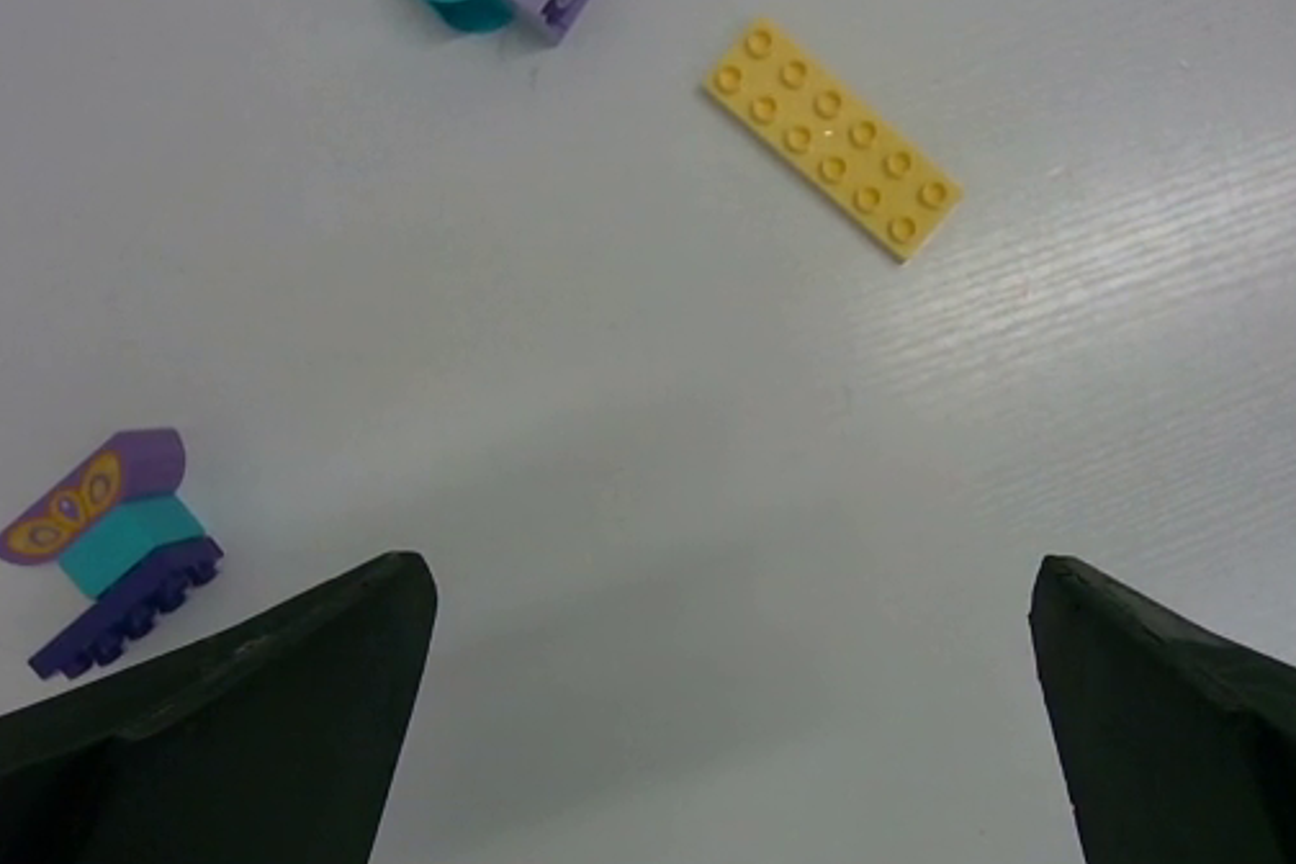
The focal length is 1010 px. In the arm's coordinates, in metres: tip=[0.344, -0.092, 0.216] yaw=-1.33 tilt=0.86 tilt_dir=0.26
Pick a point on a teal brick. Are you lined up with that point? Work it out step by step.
Teal brick: pixel (132, 528)
Spot straight below the gripper: (769, 493)
Offset right in the image ≈ -0.217 m
Offset up in the image ≈ -0.008 m
Image right, in the arm's axes = (cos(yaw), sin(yaw)) = (cos(-1.33), sin(-1.33)) = (0.238, -0.971)
Image up, in the arm's axes = (-sin(yaw), cos(yaw)) = (0.971, 0.238)
Move = offset right * image right + offset up * image up = -0.217 * (0.238, -0.971) + (-0.008) * (0.971, 0.238) = (-0.059, 0.209) m
New position = tip + move = (0.344, -0.092) + (-0.059, 0.209) = (0.285, 0.117) m
Distance to move = sqrt((-0.059)^2 + 0.209^2) = 0.217 m
Lined up (within 0.02 m)? 0.217 >= 0.02, so no
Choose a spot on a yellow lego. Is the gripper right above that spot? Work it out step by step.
Yellow lego: pixel (767, 78)
Spot straight below the gripper: (769, 493)
Offset right in the image ≈ 0.001 m
Offset up in the image ≈ 0.146 m
Image right, in the arm's axes = (cos(yaw), sin(yaw)) = (cos(-1.33), sin(-1.33)) = (0.238, -0.971)
Image up, in the arm's axes = (-sin(yaw), cos(yaw)) = (0.971, 0.238)
Move = offset right * image right + offset up * image up = 0.001 * (0.238, -0.971) + 0.146 * (0.971, 0.238) = (0.142, 0.034) m
New position = tip + move = (0.344, -0.092) + (0.142, 0.034) = (0.486, -0.058) m
Distance to move = sqrt(0.142^2 + 0.034^2) = 0.146 m
Lined up (within 0.02 m)? 0.146 >= 0.02, so no
